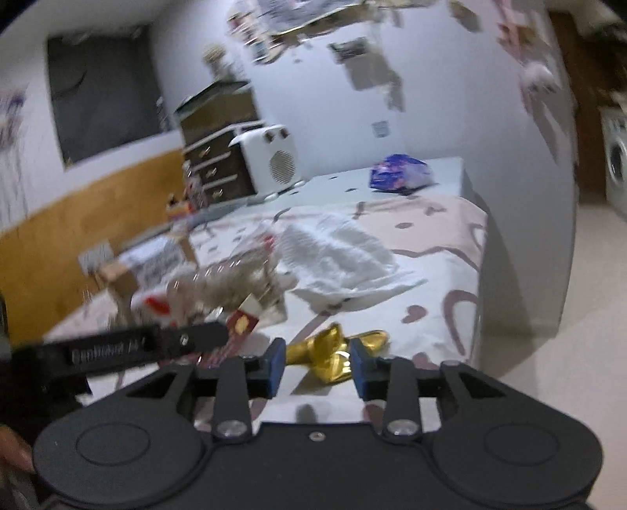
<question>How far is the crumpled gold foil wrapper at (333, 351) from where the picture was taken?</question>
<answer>Approximately 16.7 cm</answer>
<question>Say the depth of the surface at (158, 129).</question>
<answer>Approximately 128.1 cm</answer>
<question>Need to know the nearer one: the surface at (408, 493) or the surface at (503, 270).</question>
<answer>The surface at (408, 493)</answer>
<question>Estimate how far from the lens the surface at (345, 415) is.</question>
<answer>Approximately 15.8 cm</answer>
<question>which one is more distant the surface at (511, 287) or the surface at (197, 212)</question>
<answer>The surface at (197, 212)</answer>
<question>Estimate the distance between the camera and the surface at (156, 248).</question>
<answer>Approximately 34.3 cm</answer>
